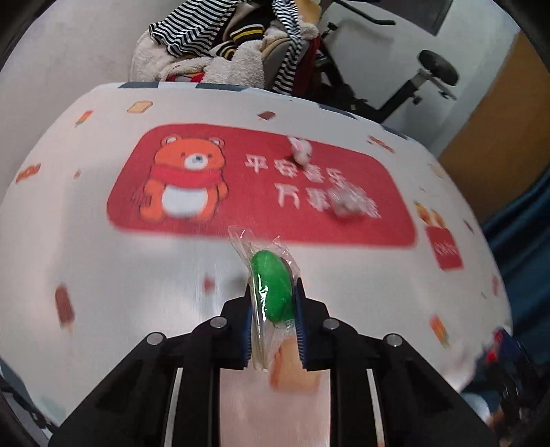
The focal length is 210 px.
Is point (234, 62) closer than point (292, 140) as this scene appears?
No

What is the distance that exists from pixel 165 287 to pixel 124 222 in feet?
0.25

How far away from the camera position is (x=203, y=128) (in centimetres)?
25.5

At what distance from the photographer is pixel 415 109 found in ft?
2.68

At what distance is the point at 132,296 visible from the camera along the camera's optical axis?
130mm

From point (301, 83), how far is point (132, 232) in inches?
33.64

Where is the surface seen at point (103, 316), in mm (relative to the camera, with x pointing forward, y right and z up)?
(113, -131, -67)

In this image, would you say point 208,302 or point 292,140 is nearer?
point 208,302

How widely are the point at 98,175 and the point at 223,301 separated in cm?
20.1

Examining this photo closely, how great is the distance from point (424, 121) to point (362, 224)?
109.1 centimetres

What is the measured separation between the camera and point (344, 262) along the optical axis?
7.62 inches

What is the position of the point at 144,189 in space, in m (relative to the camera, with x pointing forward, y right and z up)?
(0.182, -0.130, 0.040)

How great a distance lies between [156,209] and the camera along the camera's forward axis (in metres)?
0.17

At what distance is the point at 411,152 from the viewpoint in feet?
1.34

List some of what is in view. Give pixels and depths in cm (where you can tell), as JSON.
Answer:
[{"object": "crumpled clear wrapper", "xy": [347, 203]}, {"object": "small pink-and-white toy animal", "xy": [301, 151], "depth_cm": 23.9}]

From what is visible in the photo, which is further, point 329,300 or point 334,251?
point 334,251

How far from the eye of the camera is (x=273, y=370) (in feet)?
0.42

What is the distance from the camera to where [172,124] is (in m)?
0.25
